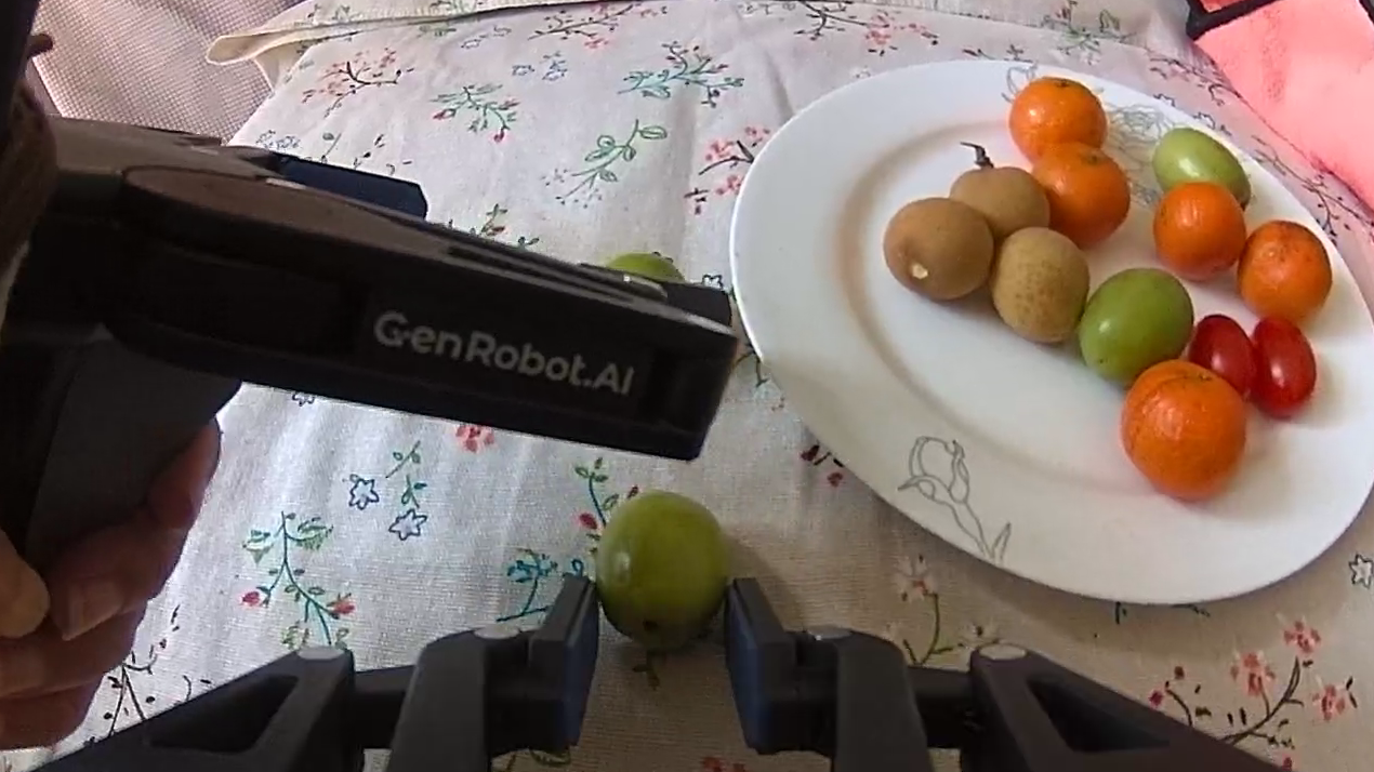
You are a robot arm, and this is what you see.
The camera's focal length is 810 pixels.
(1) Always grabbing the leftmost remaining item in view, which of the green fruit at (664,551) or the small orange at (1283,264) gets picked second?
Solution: the small orange
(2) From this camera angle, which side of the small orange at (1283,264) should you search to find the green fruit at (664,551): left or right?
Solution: left
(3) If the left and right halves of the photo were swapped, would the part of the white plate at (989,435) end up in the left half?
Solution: yes
